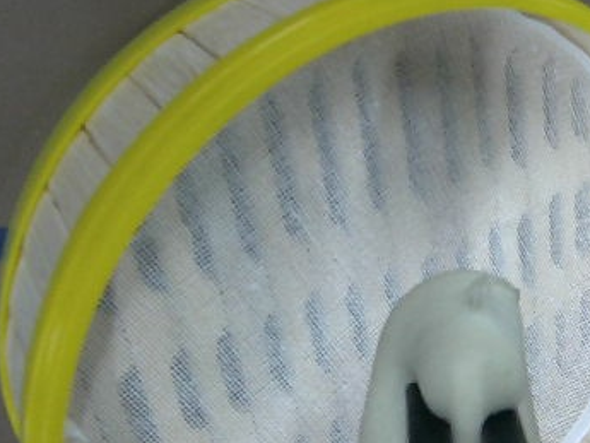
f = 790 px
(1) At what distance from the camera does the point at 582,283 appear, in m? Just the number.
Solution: 0.29
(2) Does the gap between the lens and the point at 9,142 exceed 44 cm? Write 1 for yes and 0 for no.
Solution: 0
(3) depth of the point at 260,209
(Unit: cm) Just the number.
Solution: 23
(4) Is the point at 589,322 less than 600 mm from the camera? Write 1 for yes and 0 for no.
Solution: 1
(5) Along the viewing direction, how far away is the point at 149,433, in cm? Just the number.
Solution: 24
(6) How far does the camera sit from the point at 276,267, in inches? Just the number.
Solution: 9
